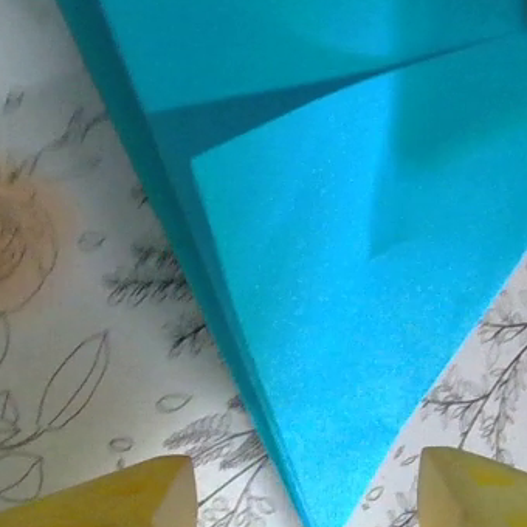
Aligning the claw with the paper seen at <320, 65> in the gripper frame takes 0.2 centimeters to the right and 5.7 centimeters up.
